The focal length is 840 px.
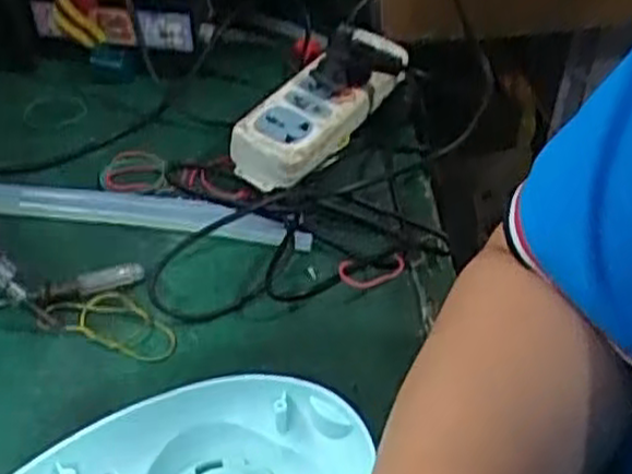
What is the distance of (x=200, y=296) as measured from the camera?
50.1 centimetres

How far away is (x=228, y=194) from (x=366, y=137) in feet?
0.386

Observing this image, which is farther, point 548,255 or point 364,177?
point 364,177

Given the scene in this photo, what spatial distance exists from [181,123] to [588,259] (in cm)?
35.0

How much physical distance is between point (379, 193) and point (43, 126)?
238 mm

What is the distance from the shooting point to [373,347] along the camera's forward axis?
487mm

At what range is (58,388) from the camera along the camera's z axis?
45.1cm

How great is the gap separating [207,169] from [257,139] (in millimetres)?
38

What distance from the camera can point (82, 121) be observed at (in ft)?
1.913

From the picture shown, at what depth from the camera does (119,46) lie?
58.0 centimetres

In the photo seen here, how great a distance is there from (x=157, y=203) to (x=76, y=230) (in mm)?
54

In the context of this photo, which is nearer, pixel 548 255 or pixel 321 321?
pixel 548 255

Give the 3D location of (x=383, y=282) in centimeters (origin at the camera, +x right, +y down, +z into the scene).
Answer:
(4.1, 2.7, 50.7)

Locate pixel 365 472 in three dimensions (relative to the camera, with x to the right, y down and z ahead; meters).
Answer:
(0.021, 0.101, 0.363)

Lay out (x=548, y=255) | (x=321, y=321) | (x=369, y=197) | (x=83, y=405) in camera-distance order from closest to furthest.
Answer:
(x=548, y=255) → (x=83, y=405) → (x=321, y=321) → (x=369, y=197)

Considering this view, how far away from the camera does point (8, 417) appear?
441 millimetres

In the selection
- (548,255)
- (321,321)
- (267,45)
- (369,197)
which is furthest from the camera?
(267,45)

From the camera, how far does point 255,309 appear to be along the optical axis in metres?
0.491

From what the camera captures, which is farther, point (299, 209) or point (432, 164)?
point (432, 164)

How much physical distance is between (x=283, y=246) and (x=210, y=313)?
0.203 feet

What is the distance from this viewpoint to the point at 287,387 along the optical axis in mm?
376

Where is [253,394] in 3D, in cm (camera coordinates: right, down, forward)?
(-2.8, 7.1, 37.8)

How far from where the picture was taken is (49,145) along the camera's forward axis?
22.86 inches
